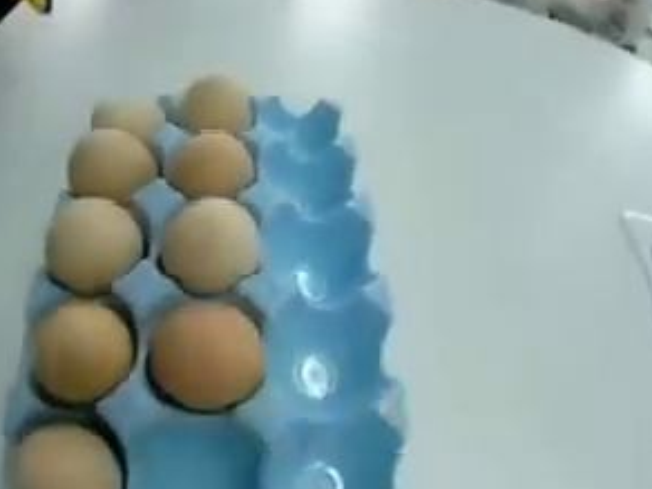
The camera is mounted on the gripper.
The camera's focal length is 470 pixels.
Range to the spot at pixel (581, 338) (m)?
~0.235 m
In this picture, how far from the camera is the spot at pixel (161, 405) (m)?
~0.143 m
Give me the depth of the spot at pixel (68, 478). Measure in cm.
~11.1 cm
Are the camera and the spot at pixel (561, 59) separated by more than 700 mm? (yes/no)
no
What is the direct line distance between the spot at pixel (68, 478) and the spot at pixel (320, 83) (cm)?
~31.3 cm
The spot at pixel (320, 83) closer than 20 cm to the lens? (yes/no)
no
